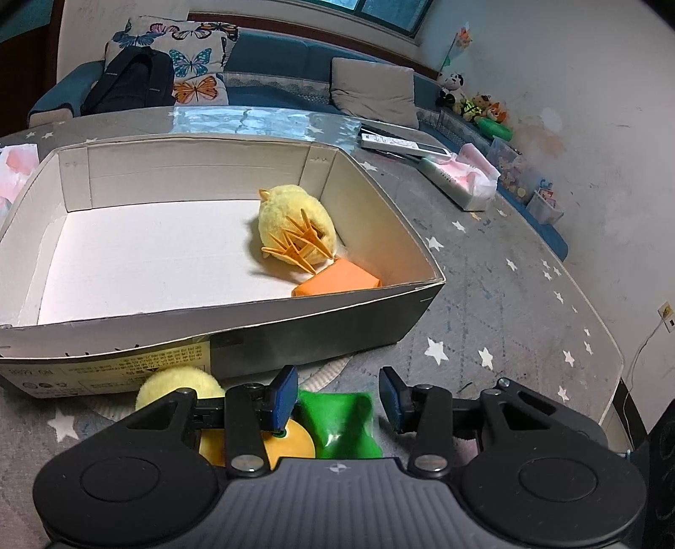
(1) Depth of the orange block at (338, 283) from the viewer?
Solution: 0.226 m
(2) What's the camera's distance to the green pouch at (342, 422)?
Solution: 0.156 m
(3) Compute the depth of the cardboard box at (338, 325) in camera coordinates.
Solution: 0.167 m
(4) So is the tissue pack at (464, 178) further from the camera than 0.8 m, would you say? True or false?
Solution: False
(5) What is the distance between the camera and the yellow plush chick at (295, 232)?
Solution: 0.215 m
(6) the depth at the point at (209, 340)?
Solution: 0.123 m
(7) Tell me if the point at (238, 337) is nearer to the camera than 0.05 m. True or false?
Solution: False
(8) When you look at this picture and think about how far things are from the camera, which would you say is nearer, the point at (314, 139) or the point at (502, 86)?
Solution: The point at (314, 139)
